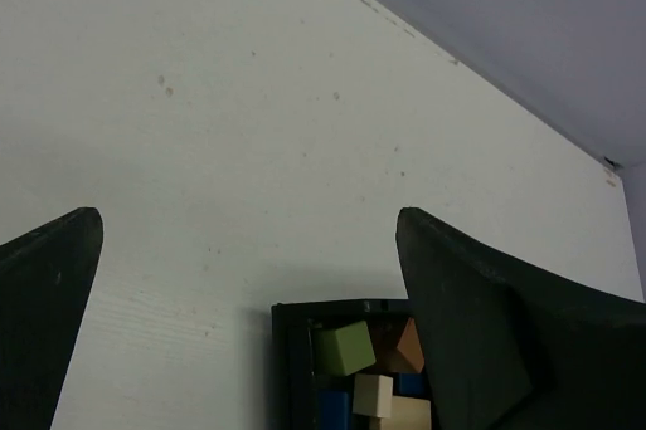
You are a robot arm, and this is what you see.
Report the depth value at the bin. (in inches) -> That's 13.0 inches.
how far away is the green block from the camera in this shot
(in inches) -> The green block sits about 13.0 inches away.
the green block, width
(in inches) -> Approximately 1.6 inches.
